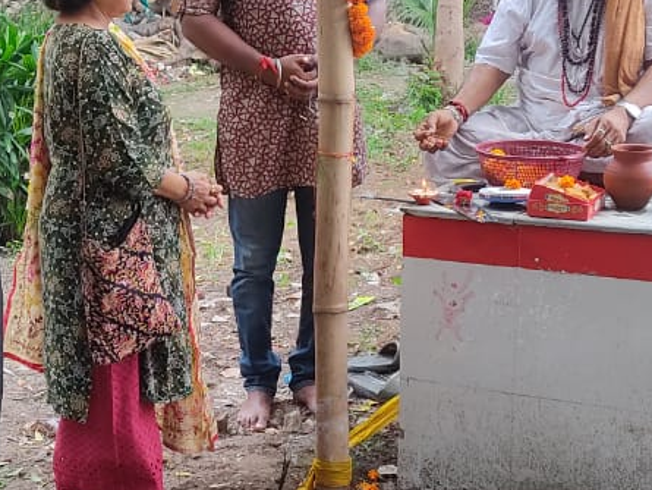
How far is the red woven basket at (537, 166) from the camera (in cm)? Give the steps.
Edge pixels: (478, 164), (583, 161)
Real size ≈ 35.4 cm
Apparent size = √((583 - 478)² + (164 - 161)²) = 105 px
Focal length ≈ 1170 px
Distance = focal length × real size / apparent size = 1170 × 35.4 / 105 = 394.5 cm
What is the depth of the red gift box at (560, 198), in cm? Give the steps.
Edge pixels: (528, 194), (602, 201)
Real size ≈ 22.2 cm
Apparent size = √((602 - 528)² + (201 - 194)²) = 74 px
Distance = focal length × real size / apparent size = 1170 × 22.2 / 74 = 351.0 cm
